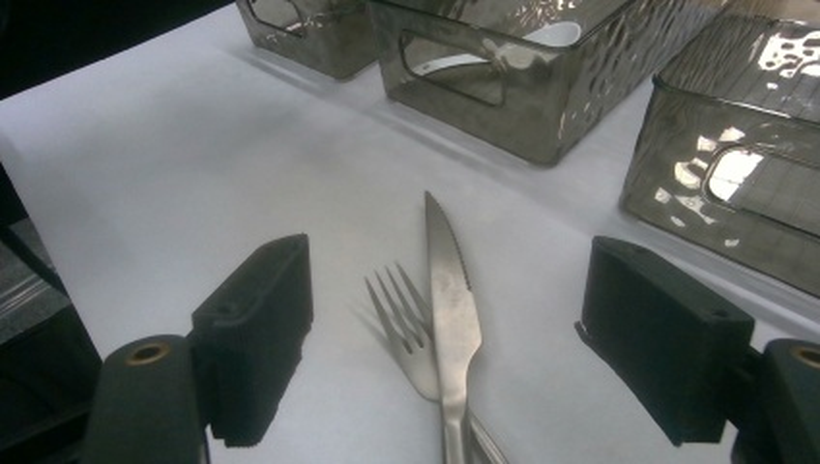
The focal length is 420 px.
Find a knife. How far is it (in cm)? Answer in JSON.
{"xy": [457, 331], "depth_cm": 18.1}
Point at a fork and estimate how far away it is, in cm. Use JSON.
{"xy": [409, 333], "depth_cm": 19.3}
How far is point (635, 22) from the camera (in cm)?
23.5
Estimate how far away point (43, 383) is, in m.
0.255
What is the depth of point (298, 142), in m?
0.309
